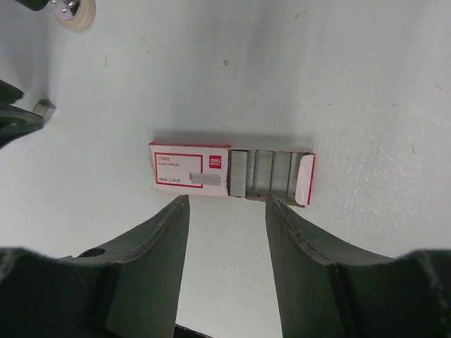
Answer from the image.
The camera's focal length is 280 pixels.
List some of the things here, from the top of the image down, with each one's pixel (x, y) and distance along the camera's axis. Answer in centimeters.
gray metal block: [44, 108], 25.0 cm
gray metal block: [251, 154], 20.5 cm
gray metal block: [296, 157], 19.9 cm
gray metal block: [282, 160], 20.2 cm
gray metal block: [238, 168], 20.5 cm
white and red box: [202, 170], 21.1 cm
gray metal block: [263, 170], 20.5 cm

